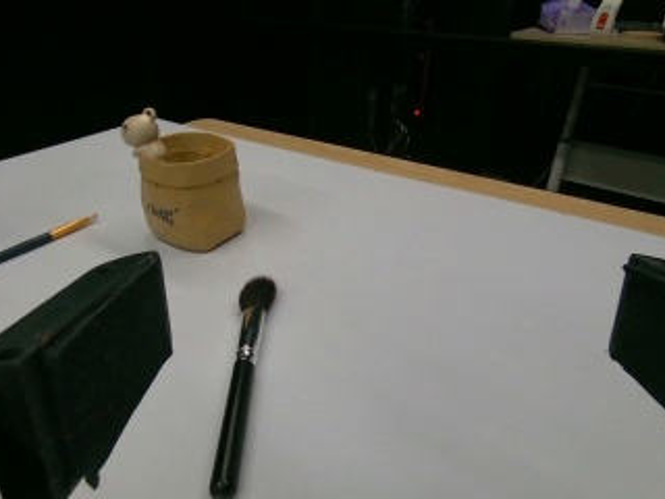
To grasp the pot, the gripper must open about 0.076 m.
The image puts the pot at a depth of 0.334 m.
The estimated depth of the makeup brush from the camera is 0.232 m.
